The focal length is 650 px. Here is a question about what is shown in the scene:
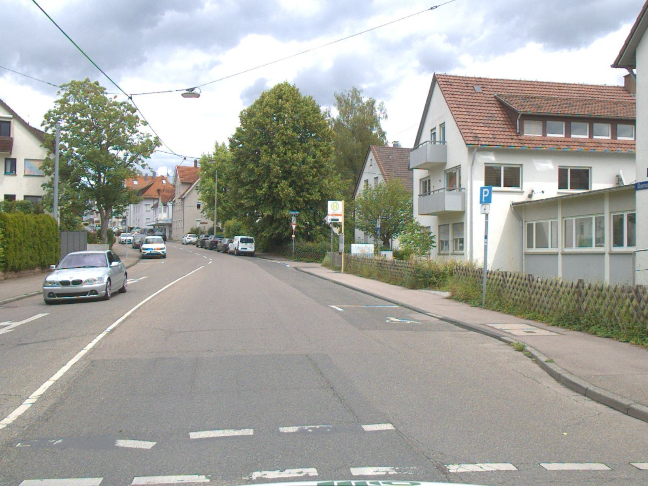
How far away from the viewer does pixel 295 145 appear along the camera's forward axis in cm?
6169

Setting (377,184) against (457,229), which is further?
(377,184)

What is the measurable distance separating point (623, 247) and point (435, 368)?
20.3 meters

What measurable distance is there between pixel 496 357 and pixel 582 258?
21073 millimetres

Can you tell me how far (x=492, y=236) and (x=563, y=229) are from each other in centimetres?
431

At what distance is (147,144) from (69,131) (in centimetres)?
619

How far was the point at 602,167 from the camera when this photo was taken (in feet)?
114

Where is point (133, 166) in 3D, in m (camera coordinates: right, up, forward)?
(-15.06, 5.77, 52.07)

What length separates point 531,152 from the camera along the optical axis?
34.0 metres

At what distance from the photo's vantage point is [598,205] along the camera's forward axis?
27248mm

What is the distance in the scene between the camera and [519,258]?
33.8 metres

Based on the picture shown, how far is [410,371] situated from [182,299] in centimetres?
1111

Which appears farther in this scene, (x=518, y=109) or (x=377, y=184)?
(x=377, y=184)

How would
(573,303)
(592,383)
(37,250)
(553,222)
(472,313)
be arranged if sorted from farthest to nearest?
(553,222) → (37,250) → (472,313) → (573,303) → (592,383)

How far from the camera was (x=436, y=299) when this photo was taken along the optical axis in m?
17.9

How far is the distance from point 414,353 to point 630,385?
10.3ft

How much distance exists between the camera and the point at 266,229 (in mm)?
61765

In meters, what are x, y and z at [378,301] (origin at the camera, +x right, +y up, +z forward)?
(1.51, -1.54, 18.07)

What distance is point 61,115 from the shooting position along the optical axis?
160ft

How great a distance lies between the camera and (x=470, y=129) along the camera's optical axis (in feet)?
112

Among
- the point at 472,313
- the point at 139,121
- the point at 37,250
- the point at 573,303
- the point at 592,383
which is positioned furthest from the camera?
the point at 139,121

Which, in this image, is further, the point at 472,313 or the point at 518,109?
the point at 518,109

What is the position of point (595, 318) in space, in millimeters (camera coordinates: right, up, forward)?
(4811, -1265, 11502)
